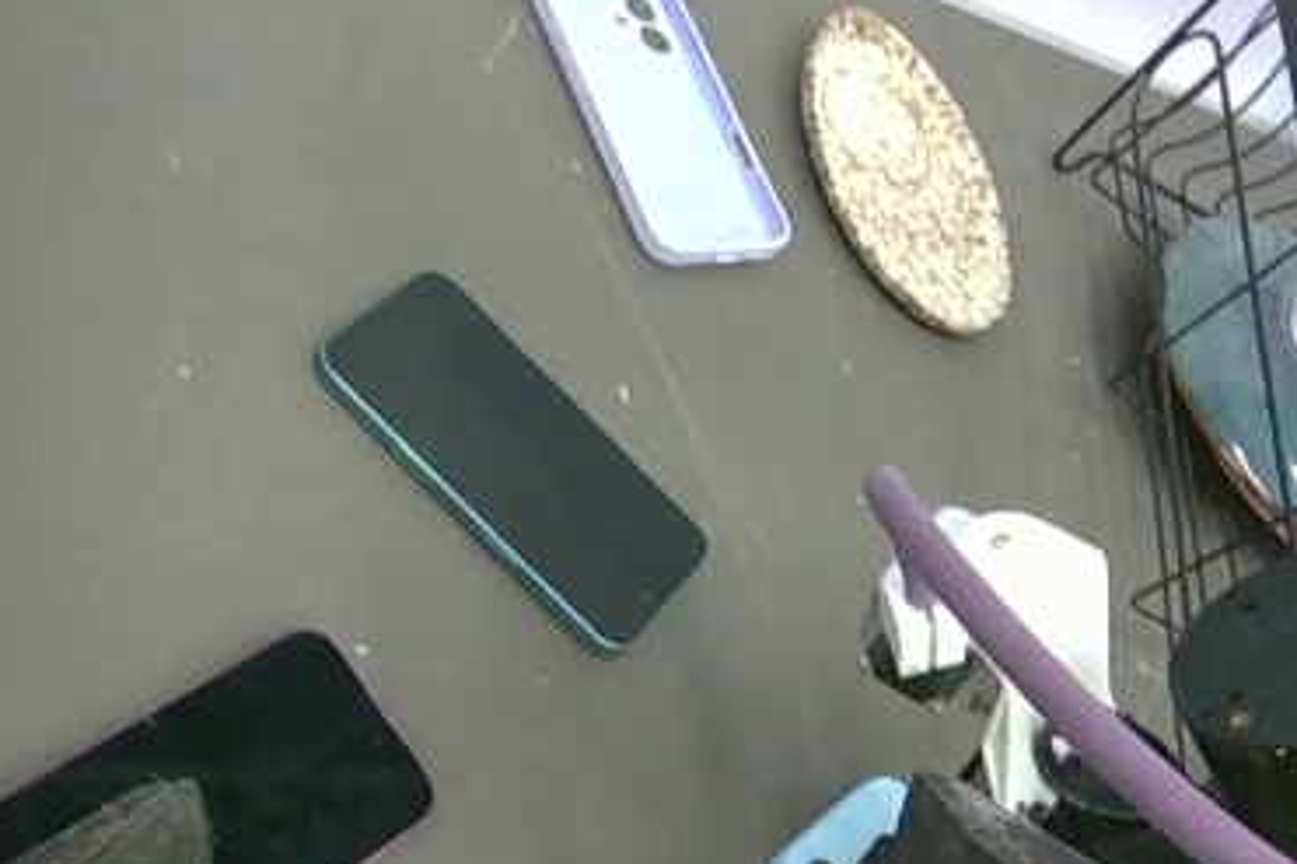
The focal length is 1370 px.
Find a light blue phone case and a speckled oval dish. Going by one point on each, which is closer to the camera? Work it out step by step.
Light blue phone case: pixel (844, 834), depth: about 48.2 cm
Speckled oval dish: pixel (907, 176), depth: about 65.5 cm
Compare the depths: 48.2 < 65.5
Answer: light blue phone case
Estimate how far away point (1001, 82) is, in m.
0.740
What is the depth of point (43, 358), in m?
0.417
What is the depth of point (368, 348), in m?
0.468
